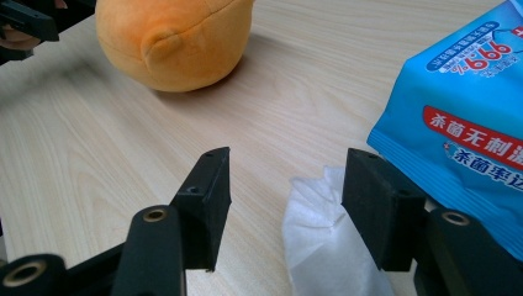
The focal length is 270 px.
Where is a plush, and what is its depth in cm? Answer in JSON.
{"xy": [173, 41], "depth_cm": 19.4}
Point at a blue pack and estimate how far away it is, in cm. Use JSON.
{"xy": [447, 132], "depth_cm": 11.8}
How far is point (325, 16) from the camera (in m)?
0.294
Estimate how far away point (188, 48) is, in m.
0.202
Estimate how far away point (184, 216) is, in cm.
7.1
